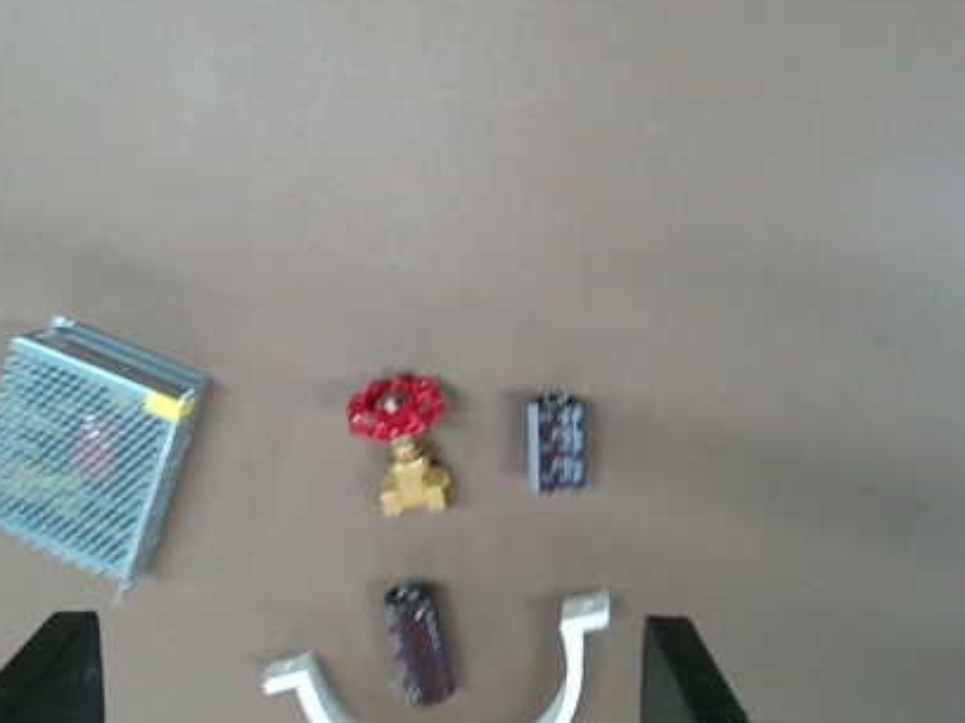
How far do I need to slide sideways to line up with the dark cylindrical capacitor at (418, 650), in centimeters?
Right by 0.4 centimeters.
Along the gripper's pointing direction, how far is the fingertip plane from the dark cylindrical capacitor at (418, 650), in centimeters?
32.9 centimeters.
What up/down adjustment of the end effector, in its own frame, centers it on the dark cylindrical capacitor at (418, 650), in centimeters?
Down by 15.0 centimeters.
